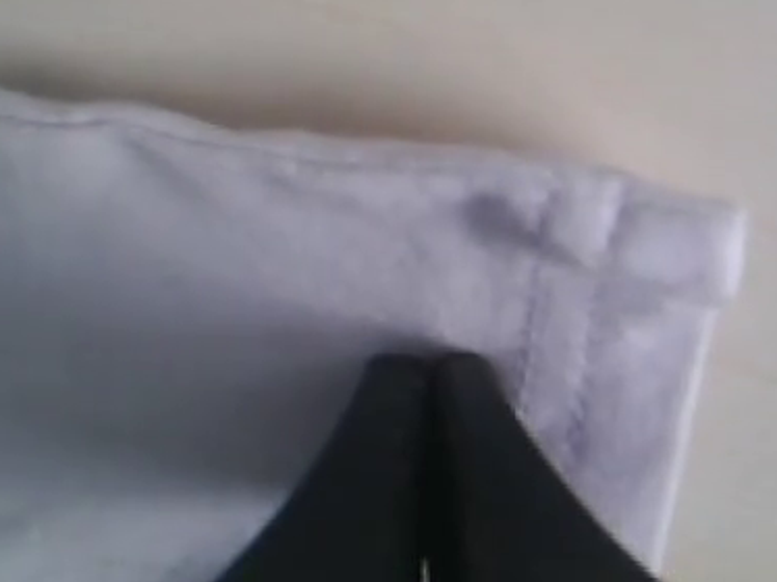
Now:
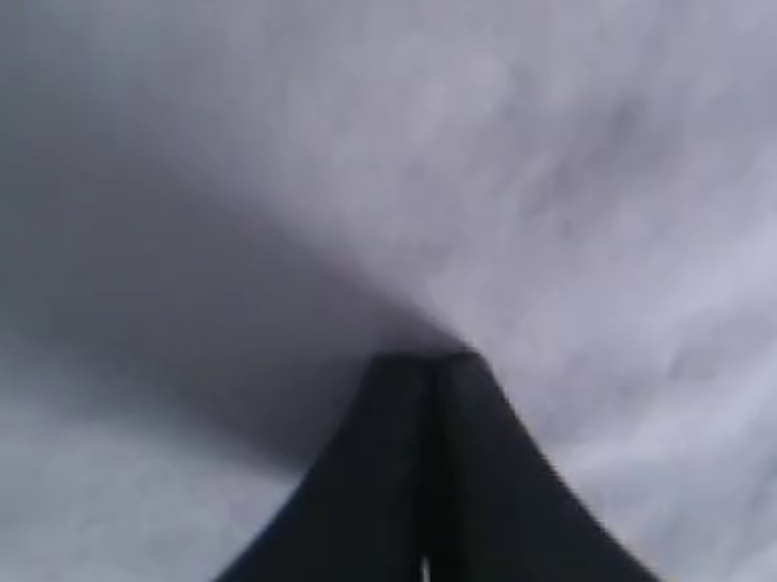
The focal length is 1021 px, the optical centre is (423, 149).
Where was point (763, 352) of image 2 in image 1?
hidden
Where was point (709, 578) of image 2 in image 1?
out of view
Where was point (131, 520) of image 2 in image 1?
out of view
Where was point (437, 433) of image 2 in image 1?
on the gripper
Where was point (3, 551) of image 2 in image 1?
out of view
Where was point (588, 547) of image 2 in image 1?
on the gripper
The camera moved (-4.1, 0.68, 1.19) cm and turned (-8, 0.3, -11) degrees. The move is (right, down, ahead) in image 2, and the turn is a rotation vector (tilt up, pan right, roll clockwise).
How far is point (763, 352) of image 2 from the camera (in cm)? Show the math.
Same point in image 1: hidden, so can't triangulate
Depth by eye: about 12.4 cm
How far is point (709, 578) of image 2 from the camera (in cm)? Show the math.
Same point in image 1: out of view, so can't triangulate
Depth by eye: about 13.5 cm
